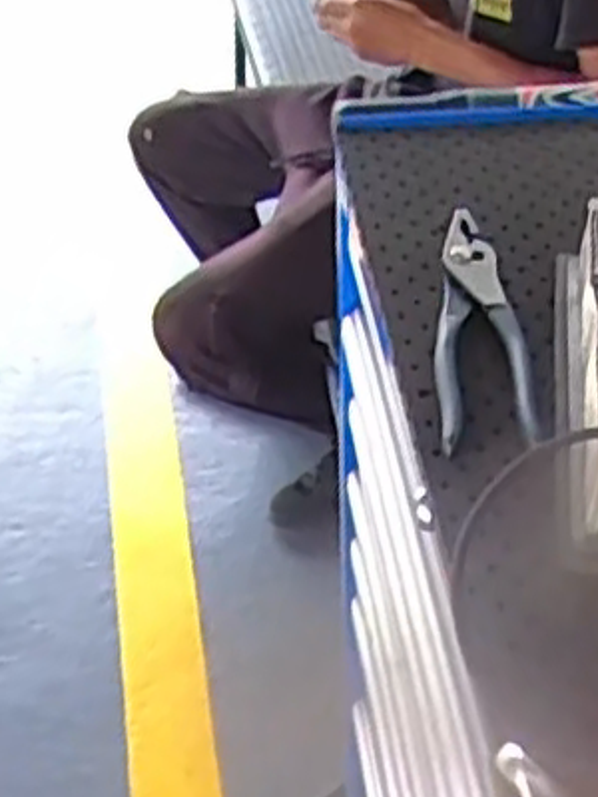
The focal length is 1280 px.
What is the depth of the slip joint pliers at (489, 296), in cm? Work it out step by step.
Edge pixels: (463, 207), (446, 456)
Real size parallel to the image plane ≈ 13.5 cm
Size in pixels = √((463 − 446)² + (456 − 207)²) = 250 px
Distance from the camera = focal length × real size / size in pixels = 1280 × 13.5 / 250 = 69.1 cm
